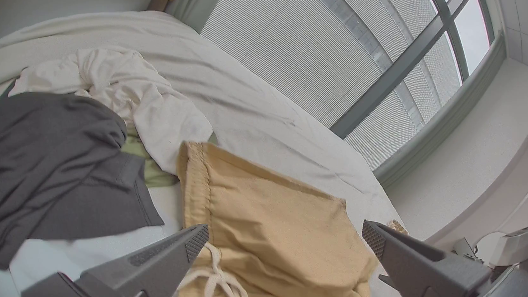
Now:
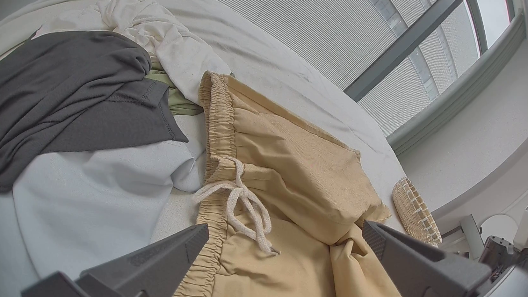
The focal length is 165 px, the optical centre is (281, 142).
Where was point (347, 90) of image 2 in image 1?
[334, 126]
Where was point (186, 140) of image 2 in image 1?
[162, 223]
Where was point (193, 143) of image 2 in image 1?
[169, 223]
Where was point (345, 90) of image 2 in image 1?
[332, 127]
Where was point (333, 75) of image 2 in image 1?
[320, 111]
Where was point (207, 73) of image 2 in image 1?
[184, 143]
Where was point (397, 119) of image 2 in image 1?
[384, 152]
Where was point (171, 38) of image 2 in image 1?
[150, 99]
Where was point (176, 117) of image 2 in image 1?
[153, 192]
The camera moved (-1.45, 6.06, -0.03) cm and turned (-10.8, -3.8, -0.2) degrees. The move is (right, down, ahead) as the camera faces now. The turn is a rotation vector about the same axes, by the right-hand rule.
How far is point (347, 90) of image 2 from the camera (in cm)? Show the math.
Same point in image 1: (334, 126)
Lens distortion: small
Corrected for the turn = (334, 126) rotated by (10.8, 3.8, 0.2) degrees = (349, 93)
Shift in y = 93 - 90 = 3 px, too small to triangulate
Estimated depth ≈ 138.8 cm
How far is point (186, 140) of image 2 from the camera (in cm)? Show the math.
Same point in image 1: (162, 223)
Lens distortion: too large to triangulate
Estimated depth ≈ 16.3 cm
